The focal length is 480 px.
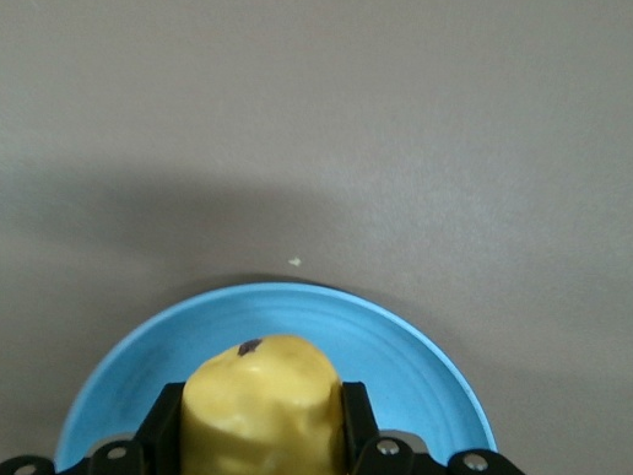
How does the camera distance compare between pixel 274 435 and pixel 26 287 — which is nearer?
pixel 274 435

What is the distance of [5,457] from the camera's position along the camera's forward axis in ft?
0.74

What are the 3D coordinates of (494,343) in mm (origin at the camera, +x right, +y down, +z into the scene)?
(85, 50, 230)

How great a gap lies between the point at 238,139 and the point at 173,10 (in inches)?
2.64

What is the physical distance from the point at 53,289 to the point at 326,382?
151 millimetres

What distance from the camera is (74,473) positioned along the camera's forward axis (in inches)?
4.41

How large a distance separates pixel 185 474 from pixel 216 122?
0.489 feet

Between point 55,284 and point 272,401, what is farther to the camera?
point 55,284

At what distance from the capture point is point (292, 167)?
0.22m

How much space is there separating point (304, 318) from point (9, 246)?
0.15 metres

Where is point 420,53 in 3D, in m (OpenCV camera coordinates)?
(0.048, -0.086, 0.221)

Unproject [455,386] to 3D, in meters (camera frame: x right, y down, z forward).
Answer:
(0.061, 0.065, 0.210)

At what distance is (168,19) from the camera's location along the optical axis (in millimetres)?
217

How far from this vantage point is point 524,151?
22.6 centimetres

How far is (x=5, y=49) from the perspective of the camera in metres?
0.21

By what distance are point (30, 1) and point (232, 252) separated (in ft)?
0.50

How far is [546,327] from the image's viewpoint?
23.0 centimetres

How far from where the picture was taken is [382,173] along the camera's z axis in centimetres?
22.4

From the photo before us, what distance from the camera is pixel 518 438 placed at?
0.763 feet

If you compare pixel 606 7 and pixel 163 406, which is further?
pixel 606 7

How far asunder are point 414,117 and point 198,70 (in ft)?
0.34
